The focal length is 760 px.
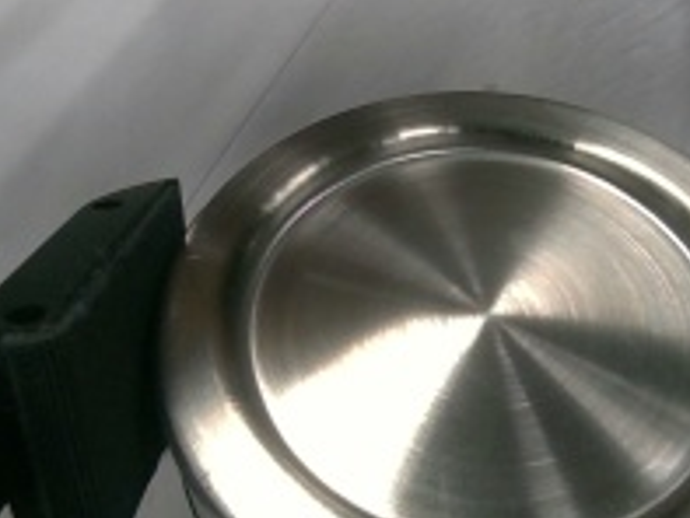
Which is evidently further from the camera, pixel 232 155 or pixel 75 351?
pixel 232 155

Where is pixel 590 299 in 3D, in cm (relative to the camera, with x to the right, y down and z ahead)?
(2.6, 0.4, 7.8)

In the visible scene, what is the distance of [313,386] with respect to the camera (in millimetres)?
75

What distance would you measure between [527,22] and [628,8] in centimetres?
2.7

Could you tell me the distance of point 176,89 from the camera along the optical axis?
18.0 centimetres

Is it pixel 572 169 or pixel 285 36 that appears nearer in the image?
pixel 572 169

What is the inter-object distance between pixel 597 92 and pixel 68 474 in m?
0.14

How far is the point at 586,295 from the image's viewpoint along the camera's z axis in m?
0.08

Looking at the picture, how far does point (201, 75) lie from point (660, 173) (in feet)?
0.40

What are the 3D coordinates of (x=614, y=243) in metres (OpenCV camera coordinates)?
(0.030, -0.002, 0.082)

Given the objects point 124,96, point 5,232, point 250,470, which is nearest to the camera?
point 250,470

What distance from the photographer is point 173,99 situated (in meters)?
0.18

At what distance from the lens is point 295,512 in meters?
0.07

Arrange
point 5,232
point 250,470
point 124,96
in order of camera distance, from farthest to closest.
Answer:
1. point 124,96
2. point 5,232
3. point 250,470

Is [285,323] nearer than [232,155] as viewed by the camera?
Yes

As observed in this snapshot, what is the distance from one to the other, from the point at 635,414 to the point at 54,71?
160 millimetres

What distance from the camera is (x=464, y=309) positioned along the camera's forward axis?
7.8cm

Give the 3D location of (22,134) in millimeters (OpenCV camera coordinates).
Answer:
(-69, -27, 174)

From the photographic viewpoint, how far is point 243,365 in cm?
7.6

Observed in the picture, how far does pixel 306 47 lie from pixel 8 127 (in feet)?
0.23

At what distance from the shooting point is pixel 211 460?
71 mm

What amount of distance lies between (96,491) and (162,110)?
115mm

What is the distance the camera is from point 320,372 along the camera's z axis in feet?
0.25
